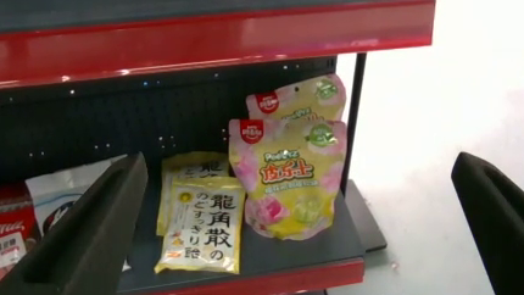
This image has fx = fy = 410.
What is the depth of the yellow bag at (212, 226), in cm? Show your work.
True size ~ 11.8 cm
Edges: (168, 223), (240, 228)
Size in pixels = sqrt((240 - 168)**2 + (228 - 223)**2) = 72 px
Depth = focal length * true size / size in pixels = 410 * 11.8 / 72 = 67.2 cm
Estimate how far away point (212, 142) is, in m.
0.80
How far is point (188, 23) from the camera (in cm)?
30.9
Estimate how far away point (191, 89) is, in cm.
70.9
